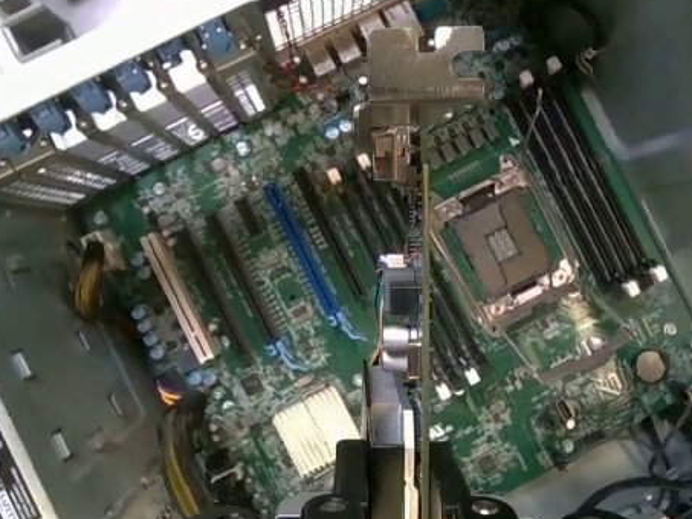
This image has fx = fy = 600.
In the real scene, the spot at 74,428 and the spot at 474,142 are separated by 27.5 centimetres, point to point.
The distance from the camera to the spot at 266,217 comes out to 38.3 centimetres.
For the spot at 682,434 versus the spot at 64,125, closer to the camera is the spot at 64,125.
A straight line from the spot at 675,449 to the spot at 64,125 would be 41.2 centimetres long.
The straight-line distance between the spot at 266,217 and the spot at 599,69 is 22.6 centimetres.
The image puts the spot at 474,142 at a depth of 37.9 centimetres.
